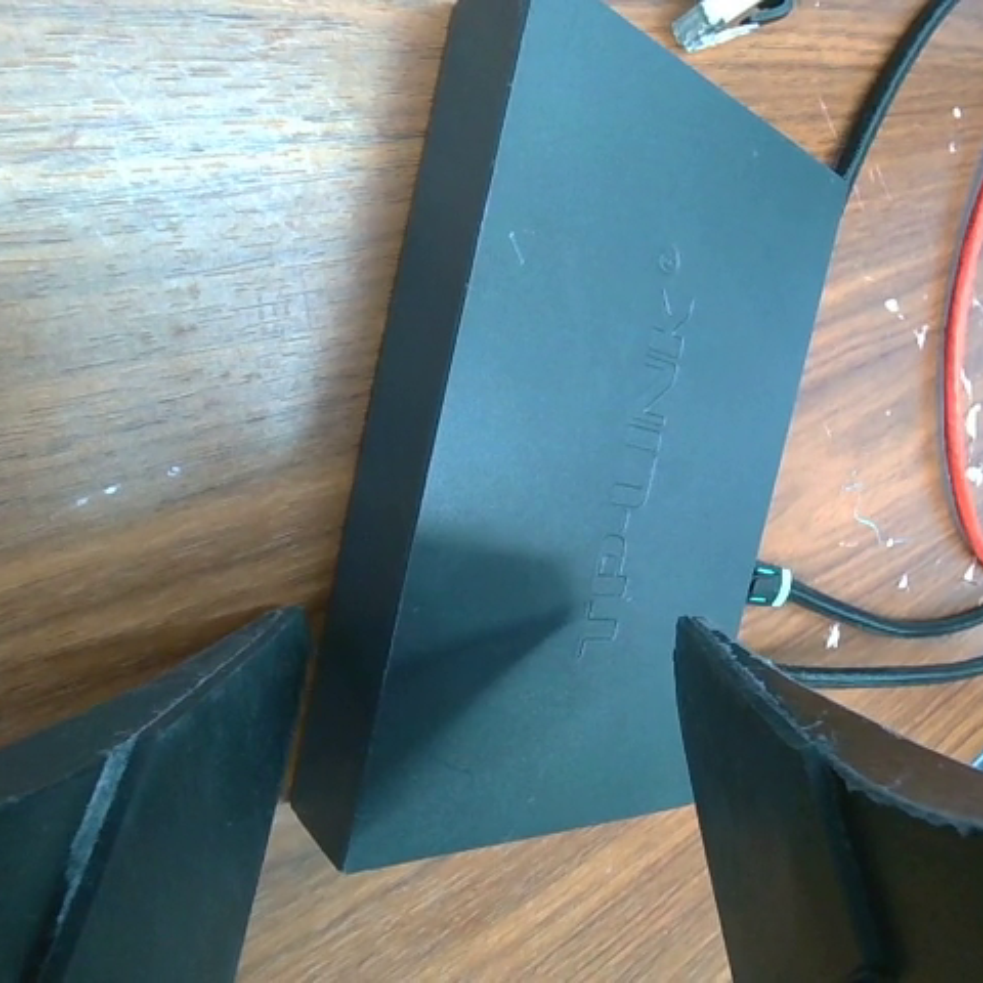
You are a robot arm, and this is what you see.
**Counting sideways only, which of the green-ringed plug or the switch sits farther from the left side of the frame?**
The green-ringed plug

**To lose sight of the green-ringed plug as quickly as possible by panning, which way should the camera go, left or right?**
Left

